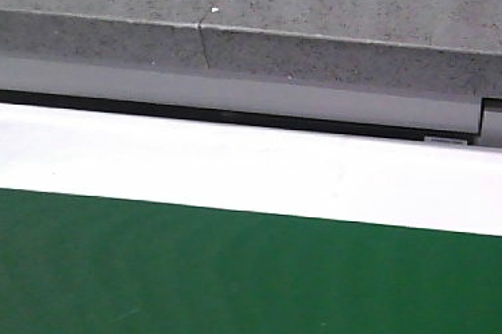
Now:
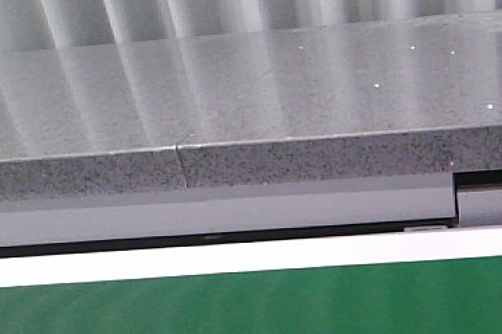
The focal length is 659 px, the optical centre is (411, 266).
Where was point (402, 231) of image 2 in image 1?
[422, 140]
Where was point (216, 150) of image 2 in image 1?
[241, 36]
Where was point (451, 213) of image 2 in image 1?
[474, 130]
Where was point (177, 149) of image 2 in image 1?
[200, 28]
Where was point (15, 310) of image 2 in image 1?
[45, 221]
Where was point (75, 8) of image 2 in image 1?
out of view
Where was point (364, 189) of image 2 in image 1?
[389, 93]
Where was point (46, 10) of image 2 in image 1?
out of view
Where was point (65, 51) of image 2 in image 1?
out of view
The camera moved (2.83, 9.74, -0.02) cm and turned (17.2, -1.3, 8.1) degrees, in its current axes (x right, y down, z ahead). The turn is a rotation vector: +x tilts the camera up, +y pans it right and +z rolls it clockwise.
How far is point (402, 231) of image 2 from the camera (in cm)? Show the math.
Match in image 1: (422, 140)
Lens distortion: small
With the camera's turn undone = (422, 140) rotated by (-17.2, 1.3, -8.1) degrees = (433, 338)
Parallax in y = 338 − 231 = 107 px
Pixels from centre = 338 − 266 = 72 px
Depth = (focal length × move down − pixels from centre × move ahead) ÷ parallax = (659 × 9.74 − 72 × (-0.02)) ÷ 107 = (6418.66 − (-1.44)) ÷ 107 = 6420.1 ÷ 107 = 60.0 cm
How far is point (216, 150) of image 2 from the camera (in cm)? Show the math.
Match in image 1: (241, 36)
Lens distortion: small
With the camera's turn undone = (241, 36) rotated by (-17.2, 1.3, -8.1) degrees = (250, 266)
Parallax in y = 266 − 150 = 116 px
Pixels from centre = 266 − 266 = 0 px
Depth = (focal length × move down − pixels from centre × move ahead) ÷ parallax = (659 × 9.74 − 0 × (-0.02)) ÷ 116 = (6418.66 − 0) ÷ 116 = 6418.66 ÷ 116 = 55.3 cm
